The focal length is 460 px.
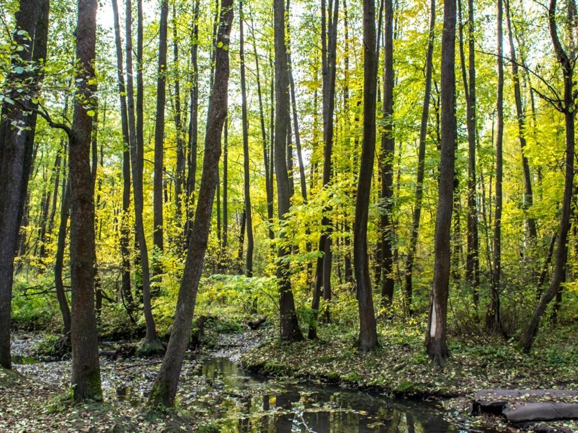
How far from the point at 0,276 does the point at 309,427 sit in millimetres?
6153

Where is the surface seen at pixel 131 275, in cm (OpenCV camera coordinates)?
(-585, 219, 1724)

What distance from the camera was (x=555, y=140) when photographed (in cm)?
1352

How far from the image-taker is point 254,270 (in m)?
27.4

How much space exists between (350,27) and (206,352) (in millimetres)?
13656

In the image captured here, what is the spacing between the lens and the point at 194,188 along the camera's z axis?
24523 mm

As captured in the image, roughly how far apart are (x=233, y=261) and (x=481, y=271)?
39.4ft

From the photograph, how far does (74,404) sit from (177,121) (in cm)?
1739

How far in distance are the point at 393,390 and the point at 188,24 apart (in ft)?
40.7

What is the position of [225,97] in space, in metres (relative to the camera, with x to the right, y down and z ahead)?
(-1.05, -1.98, 7.57)

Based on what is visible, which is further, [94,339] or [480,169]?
[480,169]

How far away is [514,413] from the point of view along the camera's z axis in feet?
24.6

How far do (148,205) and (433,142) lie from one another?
13.6 m

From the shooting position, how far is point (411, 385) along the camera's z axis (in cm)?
942

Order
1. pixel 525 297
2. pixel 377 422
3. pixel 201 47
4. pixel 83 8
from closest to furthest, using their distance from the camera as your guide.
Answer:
pixel 83 8 < pixel 377 422 < pixel 525 297 < pixel 201 47

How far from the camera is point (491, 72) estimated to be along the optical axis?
1807 centimetres

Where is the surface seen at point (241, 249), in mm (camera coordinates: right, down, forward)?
(-2797, 1900, 26974)

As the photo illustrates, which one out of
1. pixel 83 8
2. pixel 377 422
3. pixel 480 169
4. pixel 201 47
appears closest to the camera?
pixel 83 8

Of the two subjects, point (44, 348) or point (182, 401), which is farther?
point (44, 348)

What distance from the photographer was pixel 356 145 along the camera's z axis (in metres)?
16.5

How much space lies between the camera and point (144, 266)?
485 inches

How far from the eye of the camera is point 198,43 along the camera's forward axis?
293 inches

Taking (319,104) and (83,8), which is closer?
(83,8)
